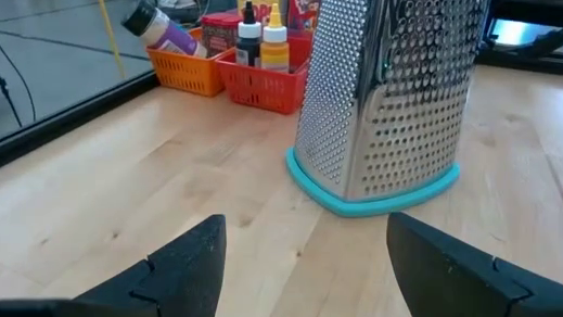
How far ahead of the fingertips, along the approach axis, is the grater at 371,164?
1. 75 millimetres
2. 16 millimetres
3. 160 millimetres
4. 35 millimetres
3

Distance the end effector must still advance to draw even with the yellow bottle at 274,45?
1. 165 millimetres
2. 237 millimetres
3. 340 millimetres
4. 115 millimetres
3

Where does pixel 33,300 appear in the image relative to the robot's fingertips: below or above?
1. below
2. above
1

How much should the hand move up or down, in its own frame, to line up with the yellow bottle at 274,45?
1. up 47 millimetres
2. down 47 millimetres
1

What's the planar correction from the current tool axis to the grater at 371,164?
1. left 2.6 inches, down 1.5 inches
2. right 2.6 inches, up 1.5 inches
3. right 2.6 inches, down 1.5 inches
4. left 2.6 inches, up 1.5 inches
3

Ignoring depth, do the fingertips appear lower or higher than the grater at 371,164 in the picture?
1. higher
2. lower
2

